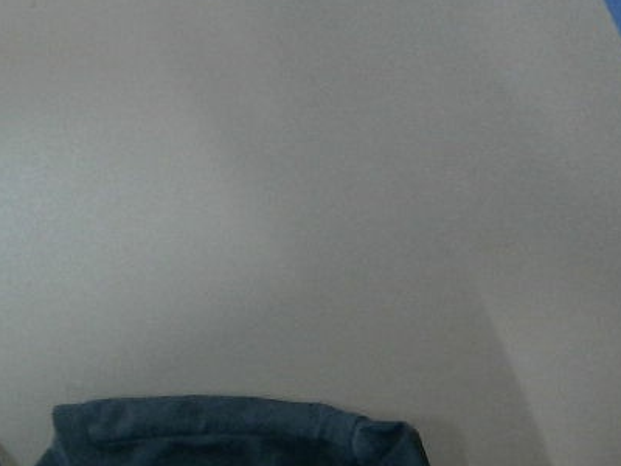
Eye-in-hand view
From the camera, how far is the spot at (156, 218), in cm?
About 30.4 centimetres.
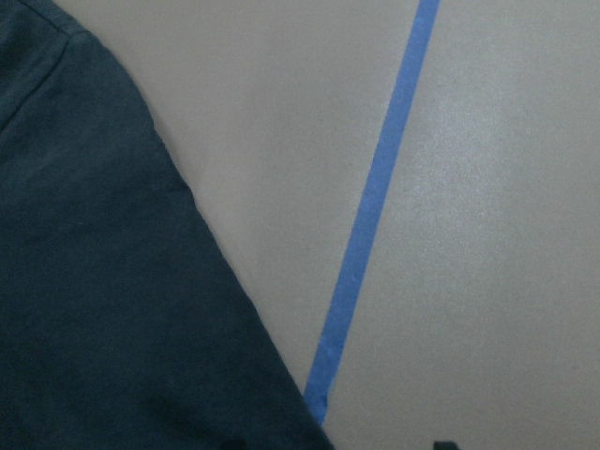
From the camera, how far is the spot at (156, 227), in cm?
About 19.1 centimetres.
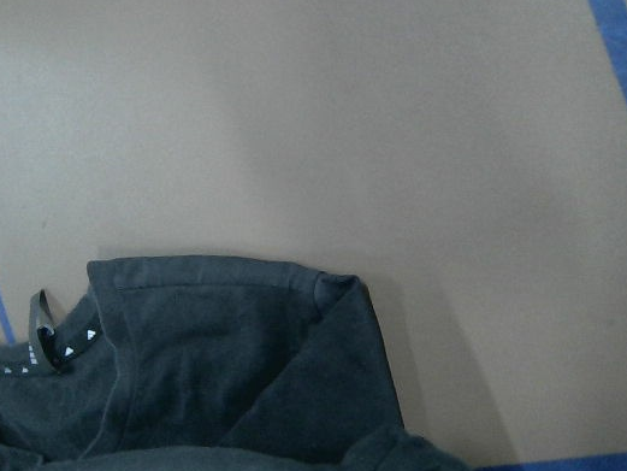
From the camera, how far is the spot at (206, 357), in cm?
About 29.2 centimetres.
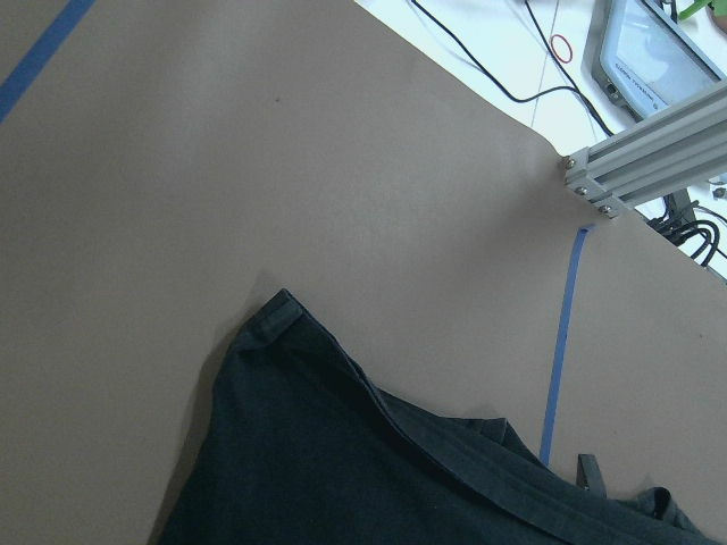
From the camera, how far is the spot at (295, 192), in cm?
About 33.5 centimetres.
